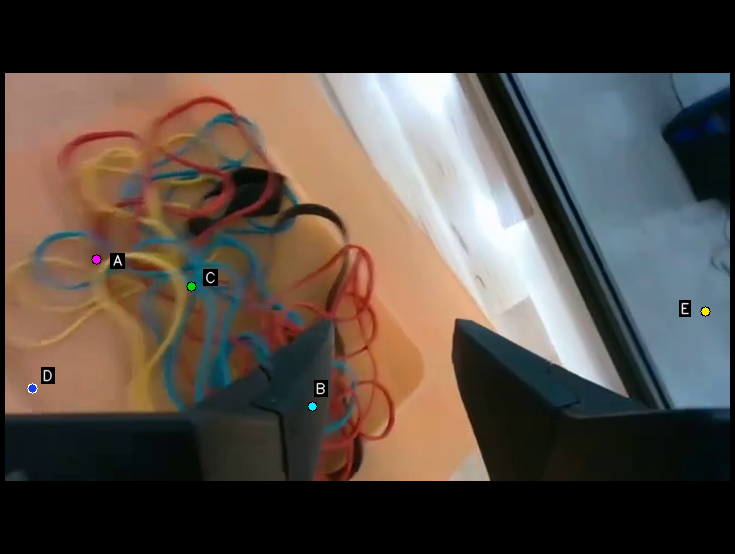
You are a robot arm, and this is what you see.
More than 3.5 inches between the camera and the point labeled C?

yes

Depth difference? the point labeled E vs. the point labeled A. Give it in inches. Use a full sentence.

Along the optical axis, the point labeled E lies beyond the point labeled A by 64.4 inches.

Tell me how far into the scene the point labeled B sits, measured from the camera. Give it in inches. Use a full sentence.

Looking through the camera, the point labeled B is about 3.0 inches away.

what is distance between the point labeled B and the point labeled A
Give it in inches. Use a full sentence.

The distance of the point labeled B from the point labeled A is about 6.4 inches.

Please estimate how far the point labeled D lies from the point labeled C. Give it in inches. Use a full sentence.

In the real scene, the point labeled D and the point labeled C are separated by 3.1 inches, point to point.

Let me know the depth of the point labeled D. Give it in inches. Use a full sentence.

From the viewpoint of this photo, the point labeled D is 6.4 inches away.

